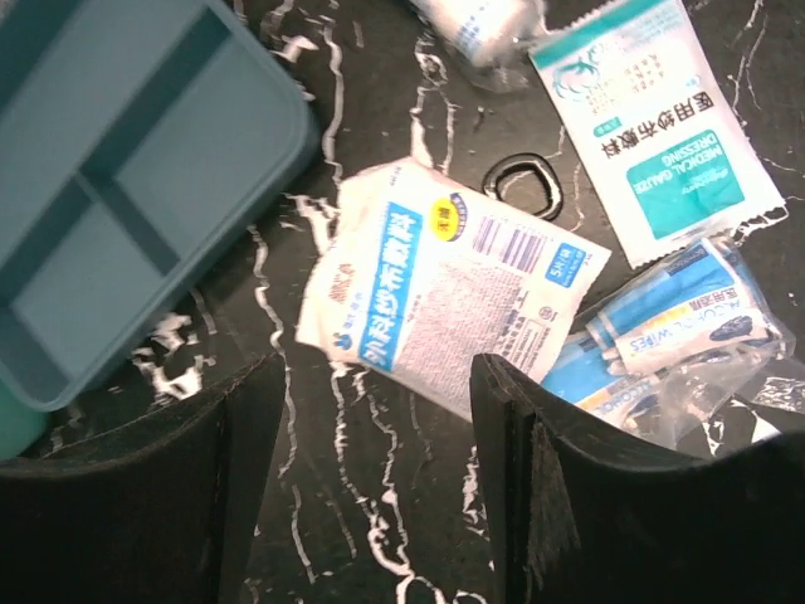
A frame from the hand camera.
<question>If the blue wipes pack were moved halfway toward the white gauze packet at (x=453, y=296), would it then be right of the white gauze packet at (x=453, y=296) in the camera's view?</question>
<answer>Yes.</answer>
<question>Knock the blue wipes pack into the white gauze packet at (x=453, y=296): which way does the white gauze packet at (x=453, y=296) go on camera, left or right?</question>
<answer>Left.</answer>
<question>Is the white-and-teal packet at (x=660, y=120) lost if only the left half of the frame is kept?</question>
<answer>Yes.</answer>
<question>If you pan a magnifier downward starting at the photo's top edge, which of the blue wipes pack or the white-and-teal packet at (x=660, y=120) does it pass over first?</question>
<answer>The white-and-teal packet.</answer>
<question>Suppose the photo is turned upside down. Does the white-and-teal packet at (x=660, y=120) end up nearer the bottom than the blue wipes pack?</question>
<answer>Yes.</answer>
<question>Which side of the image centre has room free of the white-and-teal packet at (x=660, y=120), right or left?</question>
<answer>Left.</answer>
